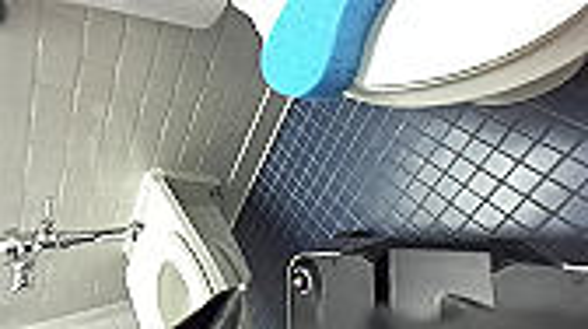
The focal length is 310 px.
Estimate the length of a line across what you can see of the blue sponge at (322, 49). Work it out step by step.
Real size ~ 12.7 cm
Edge pixels: (264, 49), (362, 49)
Size in pixels = 362 - 264 = 98 px
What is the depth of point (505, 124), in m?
0.655
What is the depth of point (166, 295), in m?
0.927
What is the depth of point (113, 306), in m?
1.365
